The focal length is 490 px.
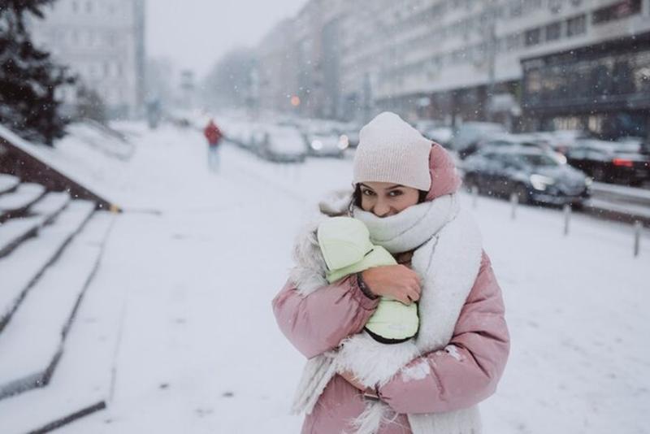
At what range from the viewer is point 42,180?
9930mm

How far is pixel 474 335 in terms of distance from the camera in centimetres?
153

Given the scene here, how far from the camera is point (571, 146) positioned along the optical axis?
807 inches

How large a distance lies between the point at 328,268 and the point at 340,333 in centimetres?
22

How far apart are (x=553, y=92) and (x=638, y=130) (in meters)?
8.65

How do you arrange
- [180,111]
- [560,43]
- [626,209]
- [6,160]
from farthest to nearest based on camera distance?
[180,111], [560,43], [626,209], [6,160]

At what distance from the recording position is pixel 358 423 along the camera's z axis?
68.3 inches

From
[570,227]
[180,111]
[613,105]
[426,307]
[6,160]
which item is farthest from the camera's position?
[180,111]

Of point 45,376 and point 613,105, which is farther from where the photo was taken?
point 613,105

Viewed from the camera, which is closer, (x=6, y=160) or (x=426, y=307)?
(x=426, y=307)

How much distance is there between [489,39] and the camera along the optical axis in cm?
4306

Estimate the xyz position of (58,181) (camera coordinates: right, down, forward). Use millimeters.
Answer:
(-5567, -737, 10133)

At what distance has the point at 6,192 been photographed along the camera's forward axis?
840 cm

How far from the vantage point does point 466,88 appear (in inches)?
2076

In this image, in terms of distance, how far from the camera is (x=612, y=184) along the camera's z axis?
18375 millimetres

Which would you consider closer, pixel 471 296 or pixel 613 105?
pixel 471 296

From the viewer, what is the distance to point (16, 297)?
4590mm

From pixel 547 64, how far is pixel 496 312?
144 feet

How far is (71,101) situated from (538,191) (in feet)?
126

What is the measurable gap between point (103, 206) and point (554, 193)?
11961 millimetres

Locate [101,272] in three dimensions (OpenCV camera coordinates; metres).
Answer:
(-3.09, 0.77, 6.70)

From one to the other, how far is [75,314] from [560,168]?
13.4 meters

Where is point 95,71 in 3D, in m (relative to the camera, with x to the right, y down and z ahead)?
(-35.05, -22.27, 74.19)
